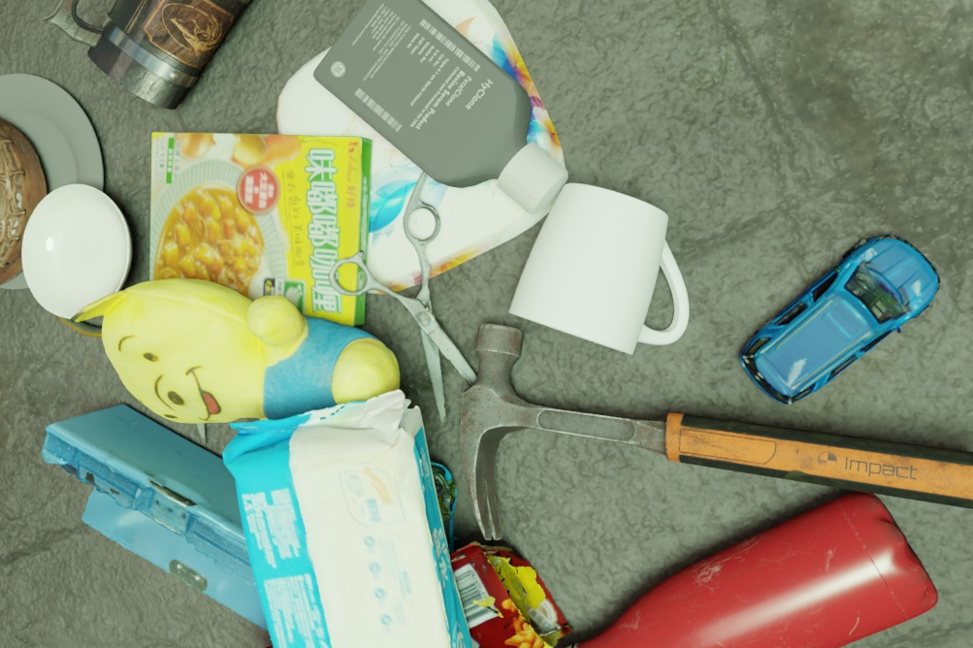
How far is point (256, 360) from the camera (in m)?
0.568
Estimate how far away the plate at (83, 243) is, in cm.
69.4
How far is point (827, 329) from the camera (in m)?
0.506
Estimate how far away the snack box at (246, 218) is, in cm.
64.3
